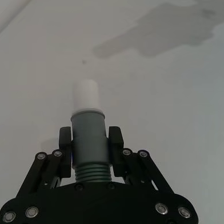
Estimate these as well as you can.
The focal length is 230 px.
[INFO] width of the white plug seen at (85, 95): 0.021 meters
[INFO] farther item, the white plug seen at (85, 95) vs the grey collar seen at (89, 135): the white plug
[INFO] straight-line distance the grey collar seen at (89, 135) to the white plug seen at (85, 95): 0.037 meters
